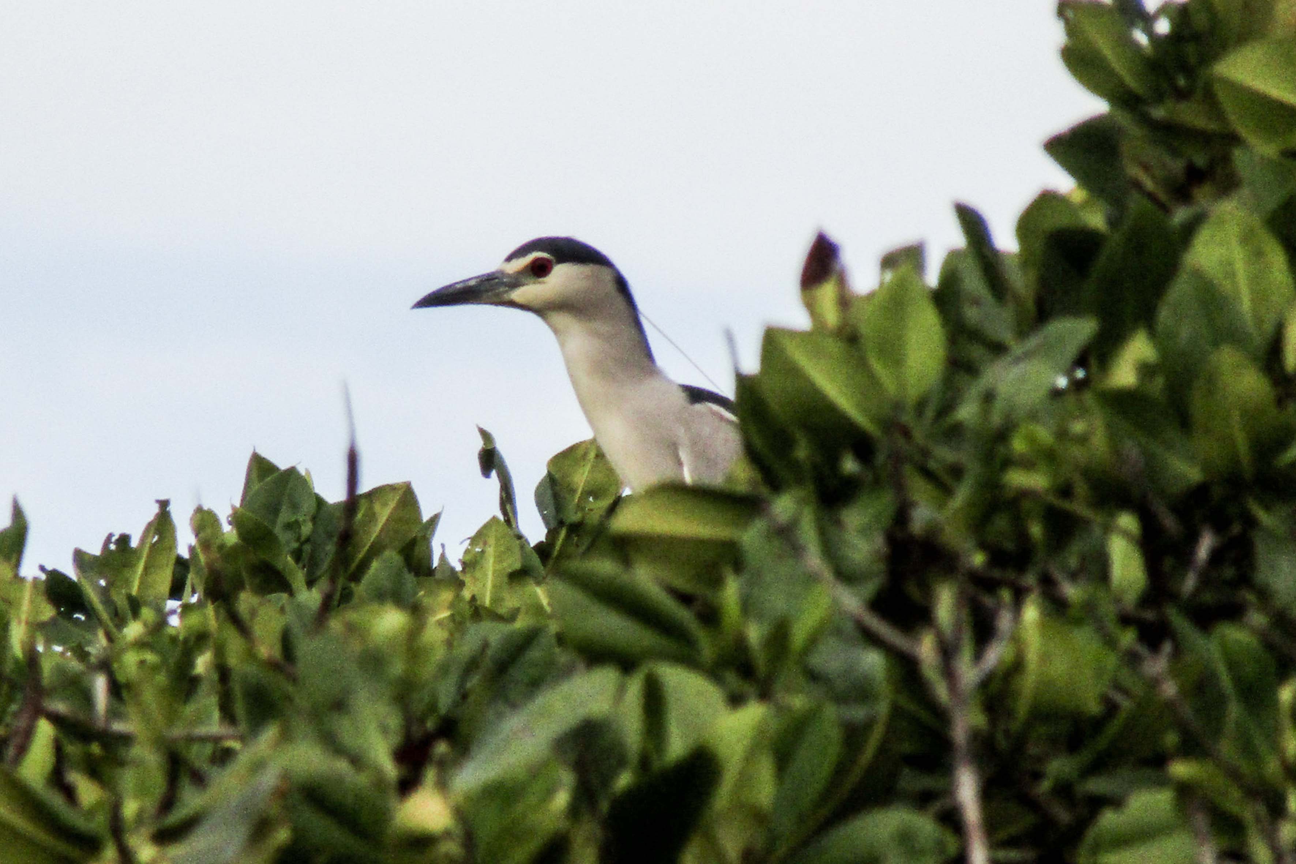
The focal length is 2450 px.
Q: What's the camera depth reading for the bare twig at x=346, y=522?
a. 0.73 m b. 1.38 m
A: b.
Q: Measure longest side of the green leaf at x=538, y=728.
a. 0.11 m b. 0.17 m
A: a.
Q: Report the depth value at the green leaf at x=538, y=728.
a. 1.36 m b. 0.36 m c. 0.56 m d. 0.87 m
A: a.
